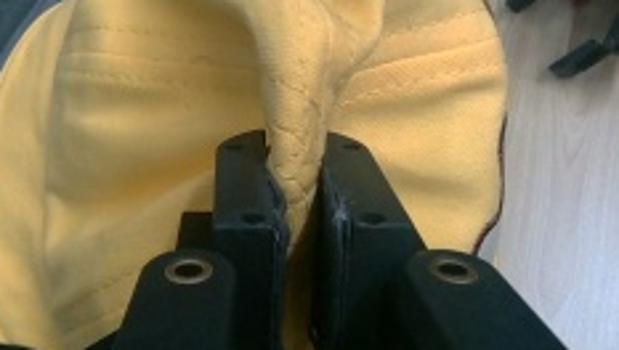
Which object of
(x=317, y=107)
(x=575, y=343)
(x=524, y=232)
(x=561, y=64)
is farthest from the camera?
(x=561, y=64)

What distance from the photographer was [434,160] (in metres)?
0.144

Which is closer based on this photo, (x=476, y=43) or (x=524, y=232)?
(x=476, y=43)

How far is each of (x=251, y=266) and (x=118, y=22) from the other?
7.7 cm

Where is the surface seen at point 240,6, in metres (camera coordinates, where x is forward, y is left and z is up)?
(0.100, 0.012, 0.030)

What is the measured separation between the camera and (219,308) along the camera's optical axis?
2.57 inches

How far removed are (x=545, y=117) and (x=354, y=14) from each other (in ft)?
1.355

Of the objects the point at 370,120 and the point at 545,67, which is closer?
the point at 370,120

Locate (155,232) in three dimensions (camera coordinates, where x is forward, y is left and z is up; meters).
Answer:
(0.125, 0.034, -0.013)

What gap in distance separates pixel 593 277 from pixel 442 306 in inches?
16.40

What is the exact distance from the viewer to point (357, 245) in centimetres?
8.1

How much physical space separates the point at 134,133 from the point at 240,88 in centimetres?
2.8

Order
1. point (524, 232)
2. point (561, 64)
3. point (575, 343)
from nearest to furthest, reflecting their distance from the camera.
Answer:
point (575, 343) < point (524, 232) < point (561, 64)

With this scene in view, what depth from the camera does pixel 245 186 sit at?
0.090 m

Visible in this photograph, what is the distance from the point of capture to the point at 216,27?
0.395 feet

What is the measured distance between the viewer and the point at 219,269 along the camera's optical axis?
0.238 ft

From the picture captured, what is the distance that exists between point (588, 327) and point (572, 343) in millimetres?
16

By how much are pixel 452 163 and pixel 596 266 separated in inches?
13.69

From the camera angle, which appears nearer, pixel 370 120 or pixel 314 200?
pixel 314 200

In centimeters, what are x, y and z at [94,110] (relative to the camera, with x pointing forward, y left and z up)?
(13.3, 5.2, 1.6)

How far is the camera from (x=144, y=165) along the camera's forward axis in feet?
0.446

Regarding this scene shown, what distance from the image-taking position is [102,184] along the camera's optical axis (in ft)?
0.455

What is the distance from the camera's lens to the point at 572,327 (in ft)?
1.385
